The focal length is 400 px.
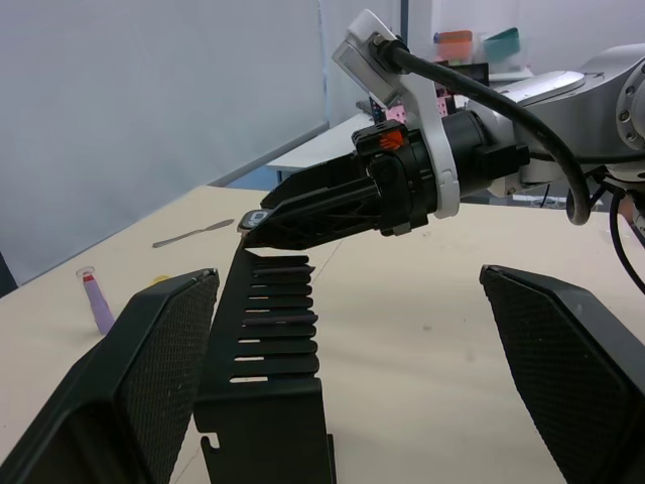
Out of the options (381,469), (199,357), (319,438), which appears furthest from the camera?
(381,469)

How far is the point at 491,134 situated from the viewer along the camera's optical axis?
8.82 inches

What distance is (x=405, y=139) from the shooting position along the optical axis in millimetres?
214

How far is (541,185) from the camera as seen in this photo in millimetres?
235

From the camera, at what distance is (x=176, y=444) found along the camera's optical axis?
7.4cm

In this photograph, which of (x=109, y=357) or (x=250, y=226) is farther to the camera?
(x=250, y=226)

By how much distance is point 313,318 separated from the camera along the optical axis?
181mm

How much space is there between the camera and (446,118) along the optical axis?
0.766 ft

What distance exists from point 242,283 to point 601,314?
159 mm

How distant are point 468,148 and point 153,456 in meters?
0.212

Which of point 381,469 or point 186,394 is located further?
point 381,469

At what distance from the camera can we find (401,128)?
0.216m

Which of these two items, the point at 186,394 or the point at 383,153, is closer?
the point at 186,394

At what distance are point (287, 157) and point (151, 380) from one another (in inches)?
43.42

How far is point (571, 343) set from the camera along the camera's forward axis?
67 mm

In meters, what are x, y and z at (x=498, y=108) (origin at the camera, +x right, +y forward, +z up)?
(0.076, 0.166, 0.057)

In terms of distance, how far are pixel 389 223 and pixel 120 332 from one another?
0.171m

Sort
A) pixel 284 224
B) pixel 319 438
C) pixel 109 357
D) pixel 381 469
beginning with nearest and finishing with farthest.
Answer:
pixel 109 357, pixel 319 438, pixel 284 224, pixel 381 469

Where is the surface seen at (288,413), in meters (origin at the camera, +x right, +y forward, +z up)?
(-0.012, 0.157, -0.068)

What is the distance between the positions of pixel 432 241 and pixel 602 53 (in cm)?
37.4

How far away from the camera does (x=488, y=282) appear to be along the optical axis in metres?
0.101

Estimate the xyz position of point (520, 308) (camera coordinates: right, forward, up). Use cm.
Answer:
(4.3, 8.4, -1.4)

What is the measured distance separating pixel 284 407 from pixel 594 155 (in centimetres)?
21.5
